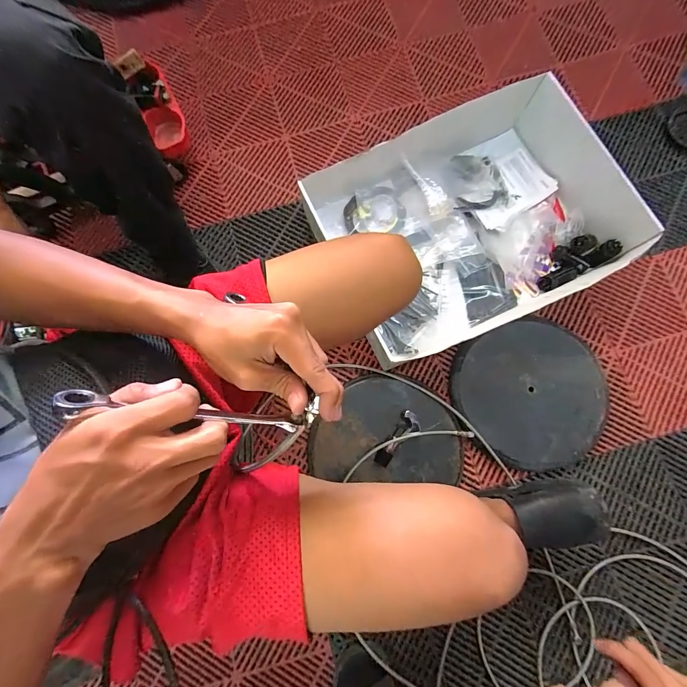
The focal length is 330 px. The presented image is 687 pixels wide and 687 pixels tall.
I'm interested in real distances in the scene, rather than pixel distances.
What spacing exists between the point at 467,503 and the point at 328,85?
44.30 inches

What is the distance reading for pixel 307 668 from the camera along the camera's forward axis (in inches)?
26.33

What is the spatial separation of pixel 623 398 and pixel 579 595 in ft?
1.389

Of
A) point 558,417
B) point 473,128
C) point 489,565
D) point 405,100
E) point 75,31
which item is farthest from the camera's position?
point 405,100

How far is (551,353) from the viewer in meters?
0.760

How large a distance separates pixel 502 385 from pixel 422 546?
0.599 metres

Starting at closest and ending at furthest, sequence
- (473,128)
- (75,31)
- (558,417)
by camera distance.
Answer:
(75,31) → (558,417) → (473,128)

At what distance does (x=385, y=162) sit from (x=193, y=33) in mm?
795

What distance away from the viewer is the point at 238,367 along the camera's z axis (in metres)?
0.244

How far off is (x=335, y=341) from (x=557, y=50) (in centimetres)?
132.6

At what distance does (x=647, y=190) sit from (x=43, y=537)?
1265 mm

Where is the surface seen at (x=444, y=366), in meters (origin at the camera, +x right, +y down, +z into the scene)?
(0.237, 0.053, 0.782)

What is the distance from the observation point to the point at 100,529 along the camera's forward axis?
0.194m

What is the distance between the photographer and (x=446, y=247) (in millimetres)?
775

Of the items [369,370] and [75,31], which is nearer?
[75,31]

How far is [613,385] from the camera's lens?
29.93 inches

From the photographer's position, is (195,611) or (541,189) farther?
(541,189)

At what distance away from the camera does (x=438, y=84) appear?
0.931 meters

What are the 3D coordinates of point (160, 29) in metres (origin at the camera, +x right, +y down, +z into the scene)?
(-0.561, -0.961, 1.019)

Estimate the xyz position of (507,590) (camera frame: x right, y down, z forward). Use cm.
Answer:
(12.9, 19.5, 26.3)

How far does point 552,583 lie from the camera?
0.680 meters

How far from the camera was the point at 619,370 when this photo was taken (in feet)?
2.506

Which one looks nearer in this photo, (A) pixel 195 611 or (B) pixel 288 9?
(A) pixel 195 611
